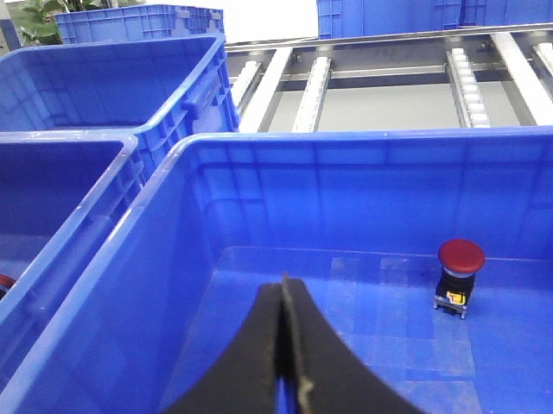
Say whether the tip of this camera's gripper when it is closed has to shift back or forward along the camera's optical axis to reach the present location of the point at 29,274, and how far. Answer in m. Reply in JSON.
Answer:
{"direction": "forward", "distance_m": 0.207}

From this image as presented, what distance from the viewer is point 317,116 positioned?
841mm

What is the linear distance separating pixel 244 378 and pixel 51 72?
896mm

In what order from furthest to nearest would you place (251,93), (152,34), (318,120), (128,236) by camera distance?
(152,34), (251,93), (318,120), (128,236)

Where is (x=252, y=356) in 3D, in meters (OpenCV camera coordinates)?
(-0.004, 0.029, 0.077)

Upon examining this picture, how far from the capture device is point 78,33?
61.78 inches

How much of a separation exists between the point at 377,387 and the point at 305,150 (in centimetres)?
36.8

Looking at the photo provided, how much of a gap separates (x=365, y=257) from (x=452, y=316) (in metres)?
0.111

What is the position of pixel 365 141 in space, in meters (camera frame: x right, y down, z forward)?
(0.087, -0.054, 0.408)

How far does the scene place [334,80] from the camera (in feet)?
3.478

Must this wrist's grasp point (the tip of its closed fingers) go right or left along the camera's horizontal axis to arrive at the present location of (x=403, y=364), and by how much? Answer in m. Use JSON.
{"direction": "right", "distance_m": 0.117}

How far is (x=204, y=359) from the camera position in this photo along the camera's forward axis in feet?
1.397

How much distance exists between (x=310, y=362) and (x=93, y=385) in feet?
0.926

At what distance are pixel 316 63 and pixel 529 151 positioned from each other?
71.5 cm

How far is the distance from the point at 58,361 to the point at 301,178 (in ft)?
0.898

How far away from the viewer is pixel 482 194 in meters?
0.422

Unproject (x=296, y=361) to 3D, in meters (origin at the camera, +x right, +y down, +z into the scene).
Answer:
(0.004, 0.030, 0.077)

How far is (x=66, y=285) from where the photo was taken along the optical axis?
1.118ft

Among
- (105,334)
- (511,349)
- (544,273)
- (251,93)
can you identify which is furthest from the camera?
(251,93)

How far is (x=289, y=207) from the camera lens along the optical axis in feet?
1.574

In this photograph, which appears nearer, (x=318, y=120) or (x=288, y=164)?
(x=288, y=164)

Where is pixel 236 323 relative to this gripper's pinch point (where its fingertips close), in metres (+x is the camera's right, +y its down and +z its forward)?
(-0.043, 0.103, 0.338)

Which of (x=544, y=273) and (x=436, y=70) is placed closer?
(x=544, y=273)

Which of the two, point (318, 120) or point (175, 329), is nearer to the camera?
point (175, 329)

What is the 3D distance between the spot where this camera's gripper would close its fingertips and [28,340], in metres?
0.285

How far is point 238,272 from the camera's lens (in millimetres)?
508

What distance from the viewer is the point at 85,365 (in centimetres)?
29.3
